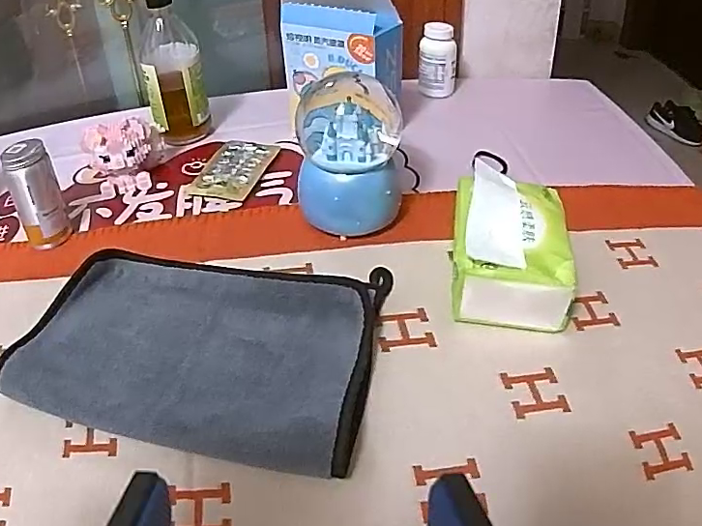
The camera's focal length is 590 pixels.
Should the camera pan left to bring the green tissue pack to the centre of the shot? Format: JSON
Answer:
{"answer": "no"}
If the camera photo were rotated 360 degrees, which side of the green tissue pack would the blue snow globe appear on: right or left? Format: JSON
Answer:
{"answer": "left"}
Imagine walking toward the camera from a point far beyond both objects along its line of sight. Which would you reach second, the green tissue pack or the white pill bottle seen at (438,46)? Format: JSON
Answer:
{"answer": "the green tissue pack"}
If both were the same real size, which would look bigger in the photo: the green tissue pack or the white pill bottle seen at (438,46)? Format: JSON
Answer:
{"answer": "the green tissue pack"}
